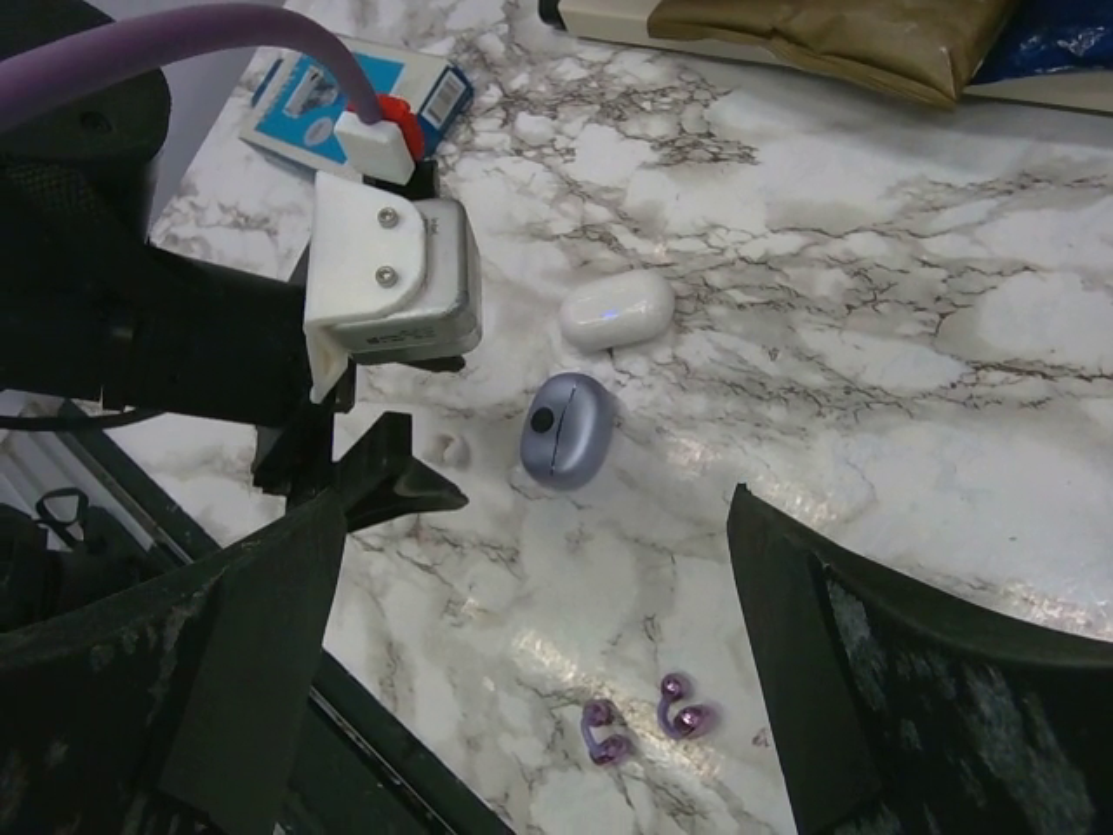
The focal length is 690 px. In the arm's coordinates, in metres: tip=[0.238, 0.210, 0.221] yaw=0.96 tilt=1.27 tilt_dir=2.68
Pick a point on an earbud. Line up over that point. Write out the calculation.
Earbud: at (600, 714)
Going straight down, the gripper lands at: (740, 602)
Gap right in the image ≈ -0.072 m
Gap up in the image ≈ -0.049 m
Image right, in the arm's axes = (cos(yaw), sin(yaw)) = (cos(0.96), sin(0.96)) = (0.574, 0.819)
Image up, in the arm's axes = (-sin(yaw), cos(yaw)) = (-0.819, 0.574)
Move = gap right · image right + gap up · image up = -0.072 · (0.574, 0.819) + (-0.049) · (-0.819, 0.574) = (-0.001, -0.087) m
Goal = tip + move = (0.238, 0.210) + (-0.001, -0.087) = (0.237, 0.123) m
Distance to move = √((-0.001)² + (-0.087)²) = 0.087 m
Lined up before moving (within 0.02 m)? 0.087 ≥ 0.02, so no
